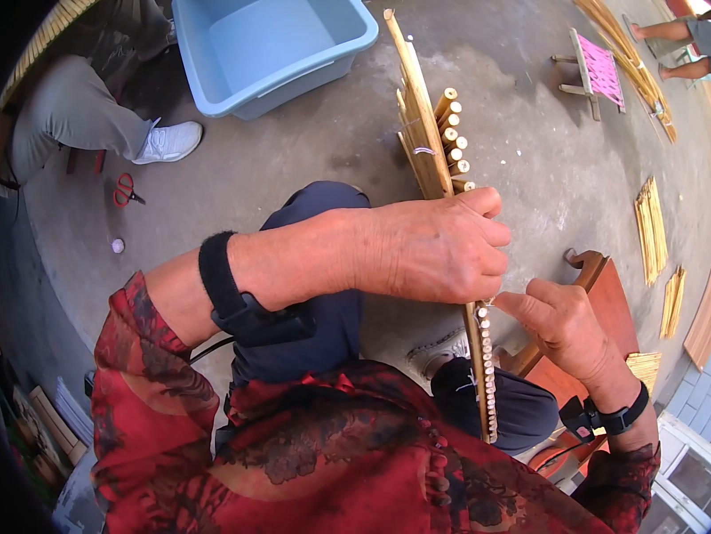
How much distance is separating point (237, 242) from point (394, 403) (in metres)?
0.265

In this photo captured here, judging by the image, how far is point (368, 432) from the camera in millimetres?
200

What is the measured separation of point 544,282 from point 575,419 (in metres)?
0.172

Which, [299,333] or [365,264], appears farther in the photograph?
[299,333]

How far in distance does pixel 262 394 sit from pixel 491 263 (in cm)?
29.5

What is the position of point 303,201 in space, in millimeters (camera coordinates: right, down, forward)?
(-48, -58, 238)

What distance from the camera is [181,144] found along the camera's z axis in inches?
21.83

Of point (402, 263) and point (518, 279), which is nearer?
point (402, 263)

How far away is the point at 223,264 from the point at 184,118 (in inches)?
26.88

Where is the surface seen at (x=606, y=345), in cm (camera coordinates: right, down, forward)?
(23.6, 7.7, 17.0)

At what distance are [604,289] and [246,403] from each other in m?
0.867

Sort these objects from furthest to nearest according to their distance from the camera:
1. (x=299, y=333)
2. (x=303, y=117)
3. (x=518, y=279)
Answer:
(x=518, y=279) > (x=303, y=117) > (x=299, y=333)

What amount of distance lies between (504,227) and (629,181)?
3.996 feet

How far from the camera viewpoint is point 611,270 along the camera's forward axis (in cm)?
52.4

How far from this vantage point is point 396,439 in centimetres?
19.5

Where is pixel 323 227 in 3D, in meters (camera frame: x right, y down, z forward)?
(-0.021, -0.025, 0.172)

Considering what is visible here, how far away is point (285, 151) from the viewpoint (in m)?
0.616

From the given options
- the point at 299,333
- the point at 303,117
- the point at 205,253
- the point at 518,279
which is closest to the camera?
the point at 205,253

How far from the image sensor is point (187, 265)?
157mm

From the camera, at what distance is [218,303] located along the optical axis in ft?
0.523

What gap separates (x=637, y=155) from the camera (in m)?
0.653

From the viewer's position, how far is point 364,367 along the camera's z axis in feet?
1.146
